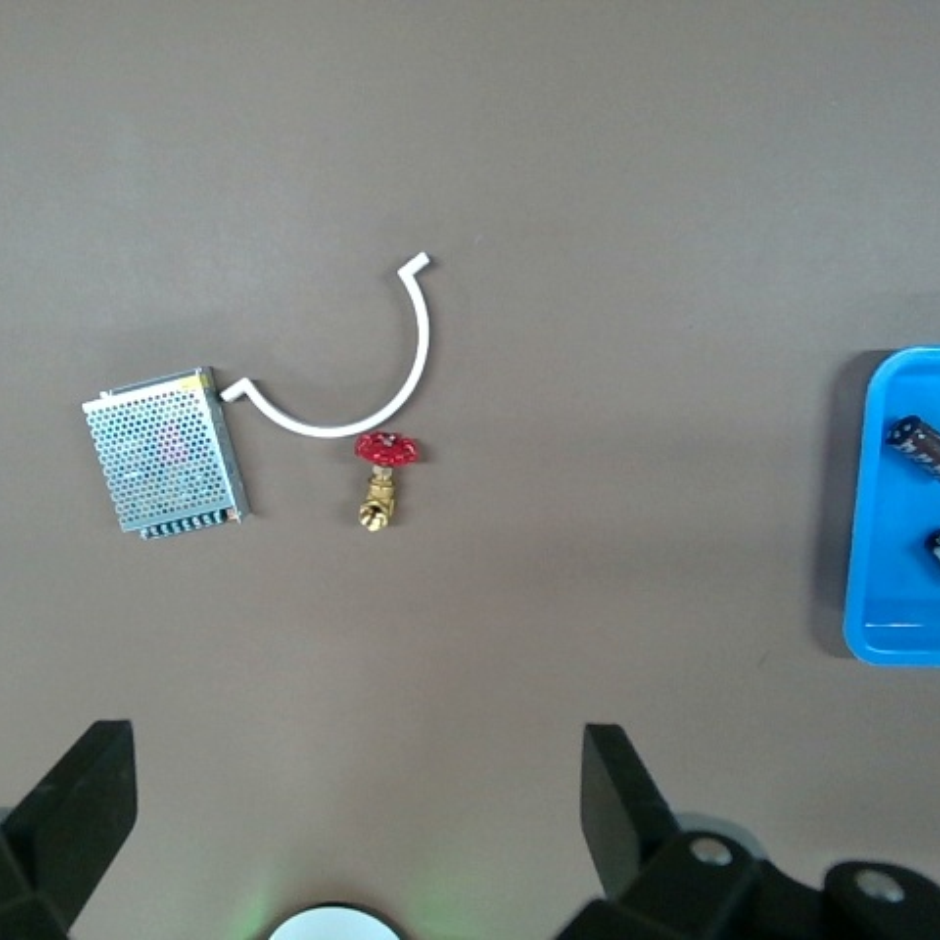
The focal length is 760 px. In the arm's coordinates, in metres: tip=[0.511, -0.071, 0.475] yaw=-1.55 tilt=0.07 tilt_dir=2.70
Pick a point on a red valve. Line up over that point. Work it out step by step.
Red valve: at (384, 449)
Going straight down, the gripper lands at: (411, 466)
Offset right in the picture ≈ -0.020 m
Offset up in the picture ≈ 0.019 m
Picture right, in the arm's axes = (cos(yaw), sin(yaw)) = (cos(-1.55), sin(-1.55)) = (0.021, -1.000)
Picture up, in the arm's axes = (-sin(yaw), cos(yaw)) = (1.000, 0.021)
Move = offset right * picture right + offset up * picture up = -0.020 * (0.021, -1.000) + 0.019 * (1.000, 0.021) = (0.019, 0.020) m
Target = tip + move = (0.511, -0.071) + (0.019, 0.020) = (0.530, -0.051) m
Length of the move = sqrt(0.019^2 + 0.020^2) = 0.028 m
Lined up to begin with (within 0.02 m)? 0.028 >= 0.02, so no
